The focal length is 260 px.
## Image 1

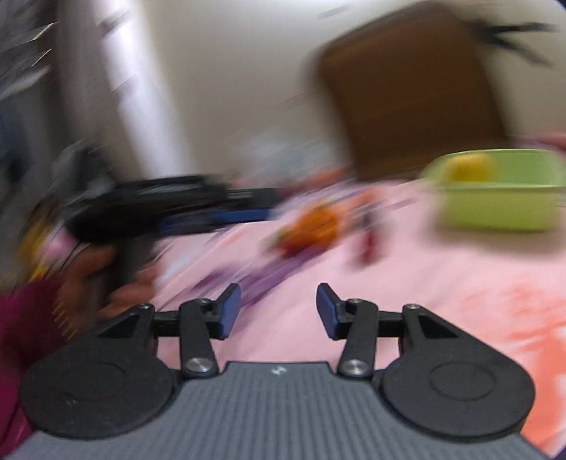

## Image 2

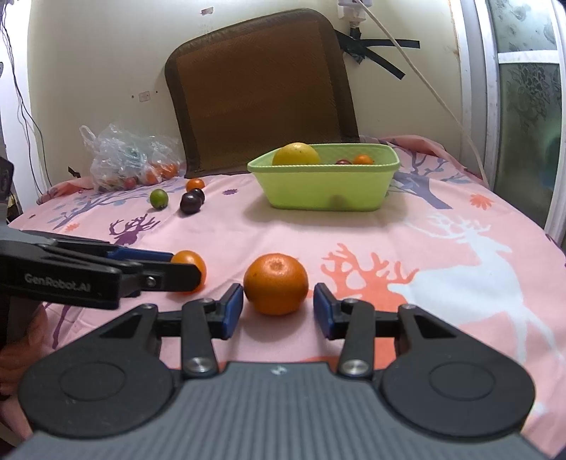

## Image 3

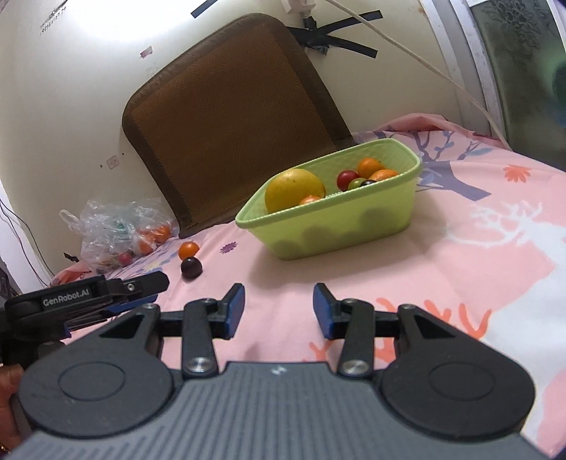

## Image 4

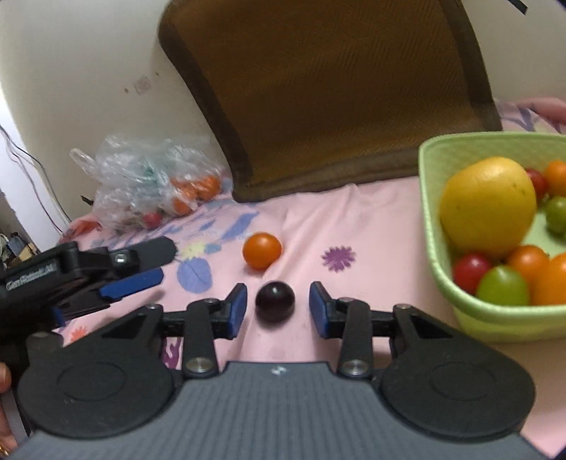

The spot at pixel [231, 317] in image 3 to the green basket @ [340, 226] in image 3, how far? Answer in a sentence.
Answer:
Taking depth into account, the spot at pixel [231, 317] in image 3 and the green basket @ [340, 226] in image 3 are 5.2 in apart.
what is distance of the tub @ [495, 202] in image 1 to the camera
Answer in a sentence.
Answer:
From where the picture was taken, the tub @ [495, 202] in image 1 is about 7.2 in away.
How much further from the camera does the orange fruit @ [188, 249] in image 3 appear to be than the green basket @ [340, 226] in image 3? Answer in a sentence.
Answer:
Taking the green basket @ [340, 226] in image 3 as the reference, the orange fruit @ [188, 249] in image 3 is farther away by 5.4 in.
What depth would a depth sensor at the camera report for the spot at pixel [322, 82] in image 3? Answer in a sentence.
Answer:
The depth of the spot at pixel [322, 82] in image 3 is 16.3 in.
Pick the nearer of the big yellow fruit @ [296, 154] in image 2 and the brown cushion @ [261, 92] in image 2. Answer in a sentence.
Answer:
Of the big yellow fruit @ [296, 154] in image 2 and the brown cushion @ [261, 92] in image 2, the one in front from the camera's view is the big yellow fruit.
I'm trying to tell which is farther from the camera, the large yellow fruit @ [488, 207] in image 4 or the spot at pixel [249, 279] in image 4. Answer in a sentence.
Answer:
Checking the large yellow fruit @ [488, 207] in image 4 against the spot at pixel [249, 279] in image 4, the farther from the camera turns out to be the spot at pixel [249, 279] in image 4.
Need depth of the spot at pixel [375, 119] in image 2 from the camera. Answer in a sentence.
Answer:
From the look of it, the spot at pixel [375, 119] in image 2 is 19.9 in from the camera.
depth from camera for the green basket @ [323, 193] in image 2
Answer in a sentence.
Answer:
The green basket @ [323, 193] in image 2 appears at a camera distance of 10.8 in.
